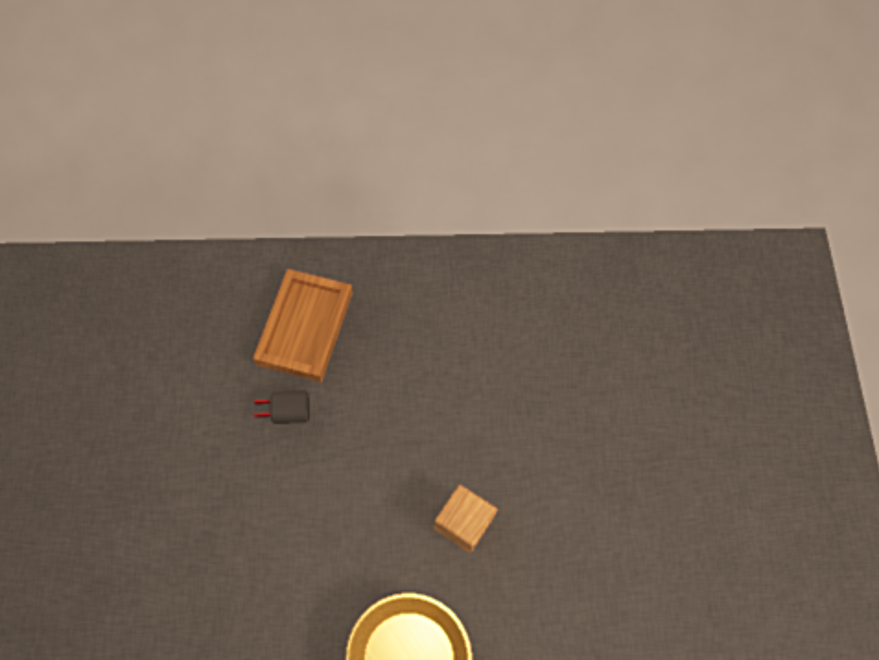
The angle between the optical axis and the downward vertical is 26°.
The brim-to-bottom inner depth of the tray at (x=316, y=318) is 0.3 inches.
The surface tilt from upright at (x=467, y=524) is 89°.
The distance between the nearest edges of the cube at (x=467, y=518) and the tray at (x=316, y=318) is 6.4 inches.
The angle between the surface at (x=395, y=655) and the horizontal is 0°.
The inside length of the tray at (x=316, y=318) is 3.2 inches.
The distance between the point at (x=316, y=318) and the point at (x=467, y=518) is 9.5 inches.
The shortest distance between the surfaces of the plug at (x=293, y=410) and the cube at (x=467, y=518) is 5.7 inches.
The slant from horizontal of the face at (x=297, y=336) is 0°.
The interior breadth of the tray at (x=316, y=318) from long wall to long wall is 1.9 inches.
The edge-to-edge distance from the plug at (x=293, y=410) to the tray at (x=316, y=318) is 0.6 inches.
